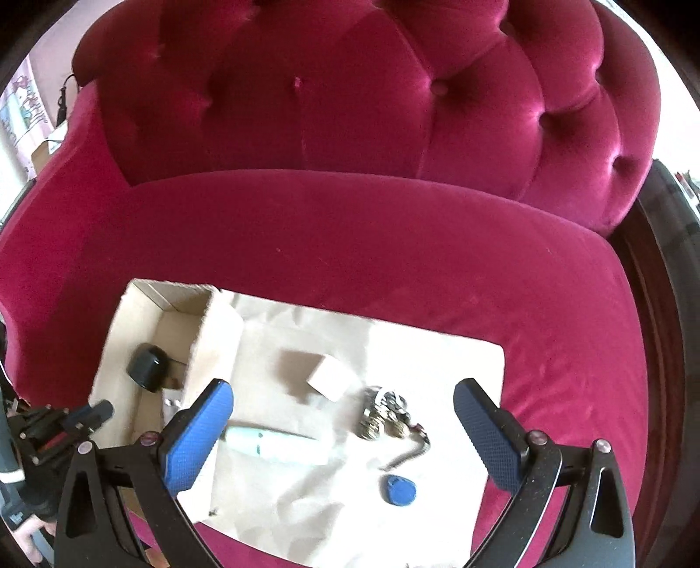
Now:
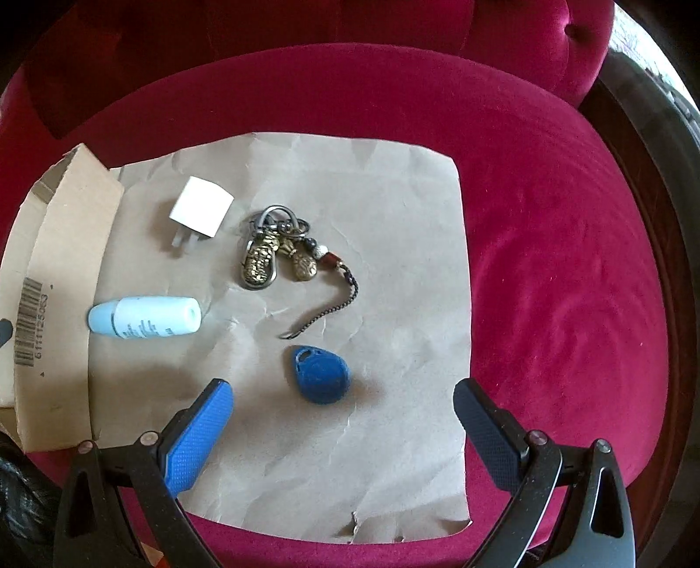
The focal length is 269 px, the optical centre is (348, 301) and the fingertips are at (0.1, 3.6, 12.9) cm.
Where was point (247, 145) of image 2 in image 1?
[365, 329]
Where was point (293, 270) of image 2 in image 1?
[392, 430]
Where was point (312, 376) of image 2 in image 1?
[397, 492]
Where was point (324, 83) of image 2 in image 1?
[416, 253]
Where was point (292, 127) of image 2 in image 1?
[397, 314]
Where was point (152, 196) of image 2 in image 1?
[274, 340]
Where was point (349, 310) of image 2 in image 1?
[422, 456]
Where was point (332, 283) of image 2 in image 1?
[415, 440]
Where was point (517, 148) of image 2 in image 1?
[549, 324]
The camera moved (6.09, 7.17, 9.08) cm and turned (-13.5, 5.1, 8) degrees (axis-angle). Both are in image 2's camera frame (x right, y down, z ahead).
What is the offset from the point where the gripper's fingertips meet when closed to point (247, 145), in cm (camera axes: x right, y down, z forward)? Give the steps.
In image 1: (365, 329)
Lens distortion: too large to triangulate
Depth ≈ 15.4 cm
Right of the camera ≈ -7.0 cm
Down from the camera ≈ -10.8 cm
From the fingertips = (right, down, depth) - fingertips = (-7.0, -10.8, 15.4) - (0.1, 3.6, 12.9) = (-7.1, -14.4, 2.5) cm
Would the fingertips close on that exact spot? no
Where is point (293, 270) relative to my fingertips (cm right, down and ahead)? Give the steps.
In image 1: (392, 430)
Lens distortion: too large to triangulate
Depth ≈ 14.4 cm
Right of the camera = (x - centre x) · depth / focal length = (293 - 348) · 14.4 / 269 = -2.9 cm
Down from the camera = (y - centre y) · depth / focal length = (270 - 301) · 14.4 / 269 = -1.7 cm
From the fingertips = (right, down, depth) - fingertips = (-2.9, -1.7, 14.4) - (0.1, 3.6, 12.9) = (-3.0, -5.3, 1.5) cm
Would the fingertips close on that exact spot? no
